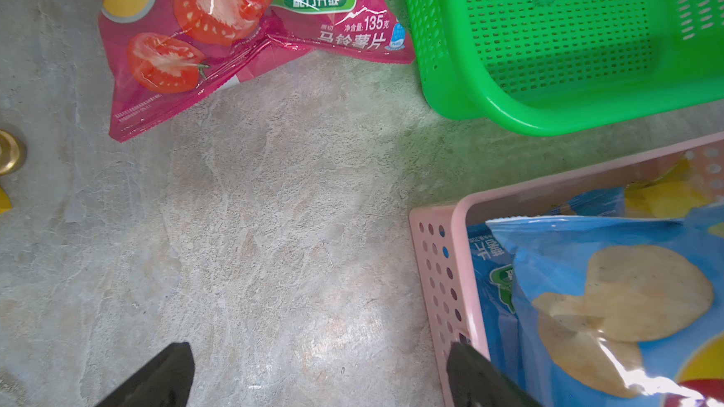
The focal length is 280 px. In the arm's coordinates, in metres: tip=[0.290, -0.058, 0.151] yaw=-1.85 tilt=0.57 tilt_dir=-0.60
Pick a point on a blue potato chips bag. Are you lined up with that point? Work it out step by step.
Blue potato chips bag: at (557, 246)
Where the gripper would land: (289, 269)
Error right in the image: about 0.149 m
Error up in the image: about 0.025 m
Image right, in the arm's axes = (cos(yaw), sin(yaw)) = (cos(-1.85), sin(-1.85)) = (-0.276, -0.961)
Image up, in the arm's axes = (-sin(yaw), cos(yaw)) = (0.961, -0.276)
Move = error right * image right + error up * image up = 0.149 * (-0.276, -0.961) + 0.025 * (0.961, -0.276) = (-0.017, -0.150) m
New position = tip + move = (0.290, -0.058) + (-0.017, -0.150) = (0.273, -0.208) m
Distance to move = sqrt((-0.017)^2 + (-0.150)^2) = 0.151 m
Lined up (within 0.02 m)? 0.151 >= 0.02, so no
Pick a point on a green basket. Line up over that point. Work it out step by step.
Green basket: at (571, 32)
Where the gripper would land: (289, 269)
Error right in the image: about 0.294 m
Error up in the image: about 0.222 m
Image right, in the arm's axes = (cos(yaw), sin(yaw)) = (cos(-1.85), sin(-1.85)) = (-0.276, -0.961)
Image up, in the arm's axes = (-sin(yaw), cos(yaw)) = (0.961, -0.276)
Move = error right * image right + error up * image up = 0.294 * (-0.276, -0.961) + 0.222 * (0.961, -0.276) = (0.132, -0.344) m
New position = tip + move = (0.290, -0.058) + (0.132, -0.344) = (0.422, -0.402) m
Distance to move = sqrt(0.132^2 + (-0.344)^2) = 0.368 m
Lined up before moving (within 0.02 m)? 0.368 >= 0.02, so no
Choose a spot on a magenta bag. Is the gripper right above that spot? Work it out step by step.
Magenta bag: at (223, 6)
Where the gripper would land: (289, 269)
Error right in the image: about -0.043 m
Error up in the image: about 0.146 m
Image right, in the arm's axes = (cos(yaw), sin(yaw)) = (cos(-1.85), sin(-1.85)) = (-0.276, -0.961)
Image up, in the arm's axes = (-sin(yaw), cos(yaw)) = (0.961, -0.276)
Move = error right * image right + error up * image up = -0.043 * (-0.276, -0.961) + 0.146 * (0.961, -0.276) = (0.152, 0.001) m
New position = tip + move = (0.290, -0.058) + (0.152, 0.001) = (0.442, -0.057) m
Distance to move = sqrt(0.152^2 + 0.001^2) = 0.152 m
Lined up (within 0.02 m)? 0.152 >= 0.02, so no
